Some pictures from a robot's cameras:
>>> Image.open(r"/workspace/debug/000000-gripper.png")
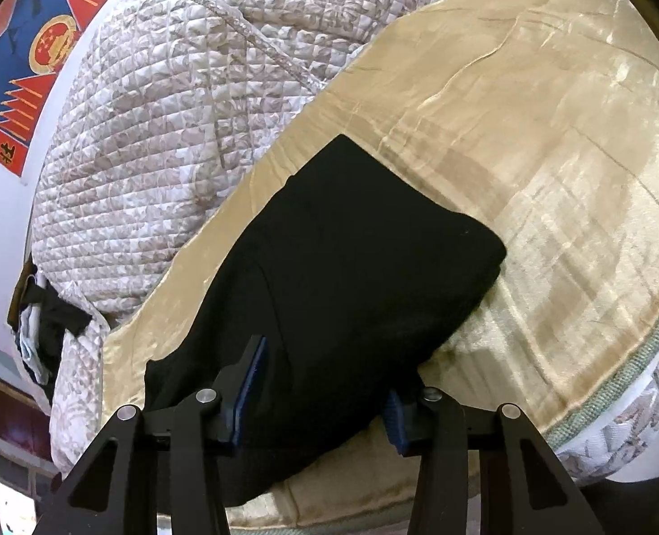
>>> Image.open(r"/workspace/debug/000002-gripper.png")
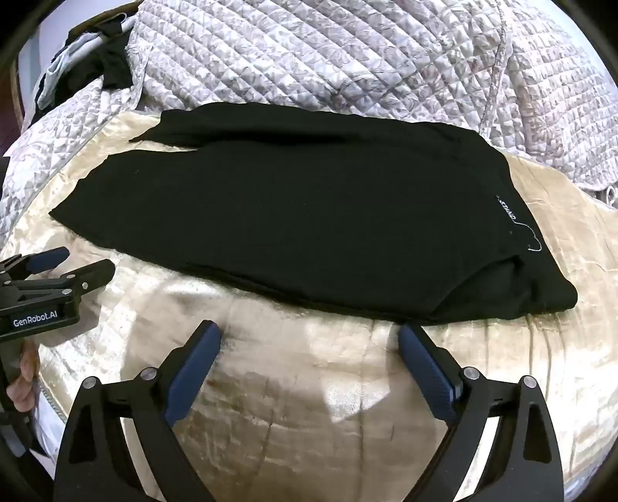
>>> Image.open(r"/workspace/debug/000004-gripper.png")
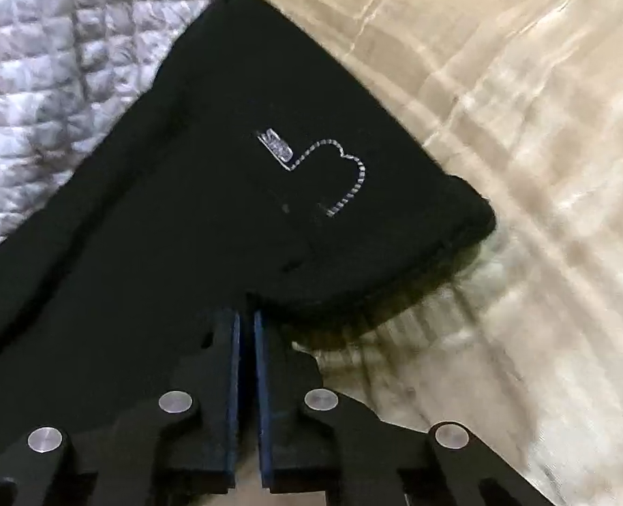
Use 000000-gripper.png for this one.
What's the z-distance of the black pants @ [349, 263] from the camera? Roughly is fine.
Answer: 140 mm from the camera.
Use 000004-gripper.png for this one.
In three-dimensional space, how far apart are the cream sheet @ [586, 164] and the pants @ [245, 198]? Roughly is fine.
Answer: My estimate is 137 mm.
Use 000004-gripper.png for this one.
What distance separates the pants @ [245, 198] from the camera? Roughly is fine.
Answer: Roughly 183 mm from the viewpoint.
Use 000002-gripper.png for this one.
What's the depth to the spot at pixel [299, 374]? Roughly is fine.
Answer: It's 96 mm away.
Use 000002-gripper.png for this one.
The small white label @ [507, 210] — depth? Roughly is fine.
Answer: 162 mm, roughly.
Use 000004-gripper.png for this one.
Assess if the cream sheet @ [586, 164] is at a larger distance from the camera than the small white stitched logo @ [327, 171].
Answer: No.
